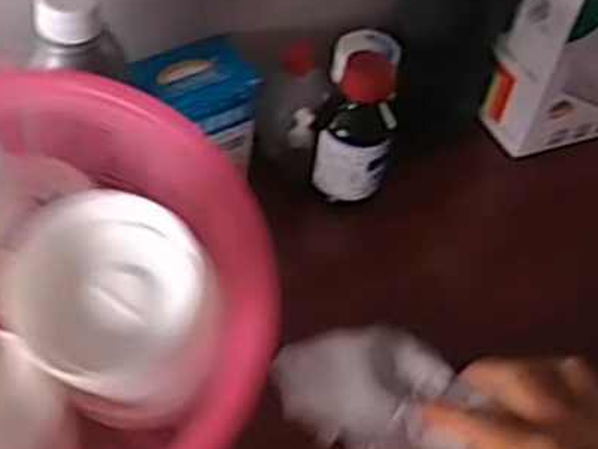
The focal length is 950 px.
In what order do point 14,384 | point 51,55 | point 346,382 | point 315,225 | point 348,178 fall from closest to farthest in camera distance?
point 14,384
point 51,55
point 346,382
point 348,178
point 315,225

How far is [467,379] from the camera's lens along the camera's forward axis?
492 mm

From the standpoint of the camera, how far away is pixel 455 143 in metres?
0.677

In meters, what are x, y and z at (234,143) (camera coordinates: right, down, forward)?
(-0.038, -0.047, 0.560)

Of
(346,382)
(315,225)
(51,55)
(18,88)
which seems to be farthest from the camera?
(315,225)

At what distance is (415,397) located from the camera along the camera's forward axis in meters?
0.499

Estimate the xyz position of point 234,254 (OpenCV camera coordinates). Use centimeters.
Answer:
(-2.1, 1.0, 31.2)

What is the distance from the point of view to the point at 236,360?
0.945ft

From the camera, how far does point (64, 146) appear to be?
0.344m

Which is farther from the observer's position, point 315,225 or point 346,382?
point 315,225

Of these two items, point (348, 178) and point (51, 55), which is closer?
point (51, 55)

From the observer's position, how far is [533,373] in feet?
1.577

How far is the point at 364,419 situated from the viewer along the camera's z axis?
19.13 inches

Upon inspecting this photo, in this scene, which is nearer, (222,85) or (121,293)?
(121,293)

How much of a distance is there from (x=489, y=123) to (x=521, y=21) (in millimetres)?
81

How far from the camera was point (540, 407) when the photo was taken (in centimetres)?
45.9

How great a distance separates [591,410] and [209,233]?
0.781 feet

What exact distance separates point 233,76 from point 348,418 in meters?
0.200

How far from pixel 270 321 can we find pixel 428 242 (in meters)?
0.458

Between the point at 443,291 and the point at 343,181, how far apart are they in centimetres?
21.6

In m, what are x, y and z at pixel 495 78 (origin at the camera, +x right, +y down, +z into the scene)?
(0.128, -0.095, 0.630)

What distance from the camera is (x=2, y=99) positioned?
34.1cm

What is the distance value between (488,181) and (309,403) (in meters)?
0.269
